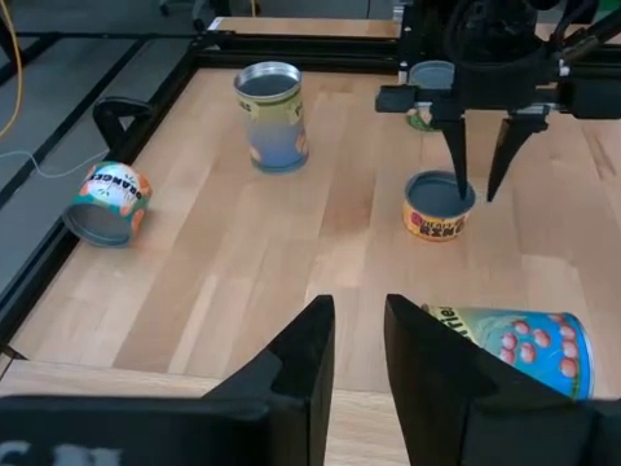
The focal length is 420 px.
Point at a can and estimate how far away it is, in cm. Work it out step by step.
Position in the image: (267, 83)
Edges: (266, 62), (276, 173)
Size in the image = sqrt((276 - 266)**2 + (173 - 62)**2) = 111 px
Real size ~ 11.6 cm
Depth = focal length * real size / size in the image = 420 * 11.6 / 111 = 43.9 cm
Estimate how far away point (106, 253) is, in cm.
41.1
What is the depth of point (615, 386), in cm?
30.2
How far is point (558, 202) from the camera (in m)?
0.421
